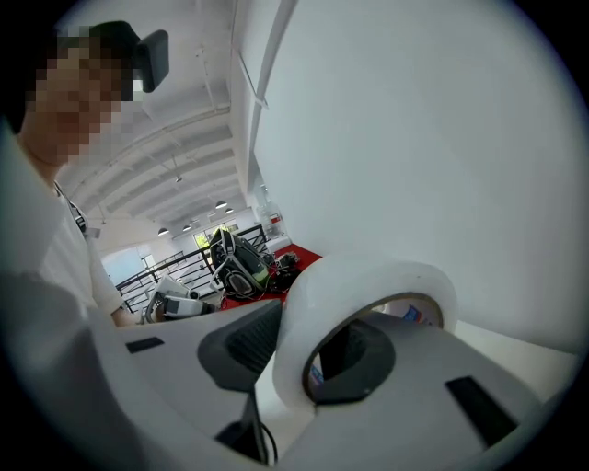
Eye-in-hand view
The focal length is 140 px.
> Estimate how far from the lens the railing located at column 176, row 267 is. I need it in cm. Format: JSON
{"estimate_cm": 384.9}
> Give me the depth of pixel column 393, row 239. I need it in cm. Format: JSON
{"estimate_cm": 45.4}
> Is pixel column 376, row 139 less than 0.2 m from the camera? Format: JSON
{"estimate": false}
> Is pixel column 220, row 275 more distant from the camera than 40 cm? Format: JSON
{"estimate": true}
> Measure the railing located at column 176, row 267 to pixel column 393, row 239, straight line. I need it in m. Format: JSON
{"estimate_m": 5.788}
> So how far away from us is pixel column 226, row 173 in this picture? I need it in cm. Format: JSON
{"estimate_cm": 474.3}
